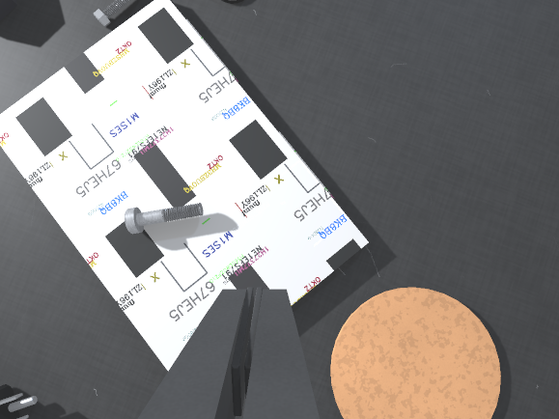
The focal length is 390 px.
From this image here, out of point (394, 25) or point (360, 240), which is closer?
point (360, 240)

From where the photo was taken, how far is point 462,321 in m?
0.233

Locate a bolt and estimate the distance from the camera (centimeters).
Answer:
(158, 216), 22.8 centimeters

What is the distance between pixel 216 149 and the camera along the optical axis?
0.243 meters

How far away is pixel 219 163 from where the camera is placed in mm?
242

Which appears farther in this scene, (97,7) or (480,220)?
(97,7)

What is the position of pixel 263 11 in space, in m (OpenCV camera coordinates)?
(-0.011, -0.133, 0.262)

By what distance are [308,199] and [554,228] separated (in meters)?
0.157

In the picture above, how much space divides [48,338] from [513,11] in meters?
0.366

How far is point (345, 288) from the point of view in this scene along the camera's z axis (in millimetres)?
241

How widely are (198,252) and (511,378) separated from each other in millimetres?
205

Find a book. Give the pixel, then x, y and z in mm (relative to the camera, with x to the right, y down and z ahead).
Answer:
(166, 153), at (-70, -35, 244)

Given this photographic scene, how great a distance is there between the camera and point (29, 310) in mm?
246

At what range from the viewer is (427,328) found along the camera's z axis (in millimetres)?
233

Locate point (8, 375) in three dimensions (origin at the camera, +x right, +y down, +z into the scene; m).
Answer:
(-0.166, 0.101, 0.243)

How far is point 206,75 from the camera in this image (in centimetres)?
24.8

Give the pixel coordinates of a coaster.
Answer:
(415,370)

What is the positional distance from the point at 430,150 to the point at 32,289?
0.267 meters

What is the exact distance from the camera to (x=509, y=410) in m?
0.231
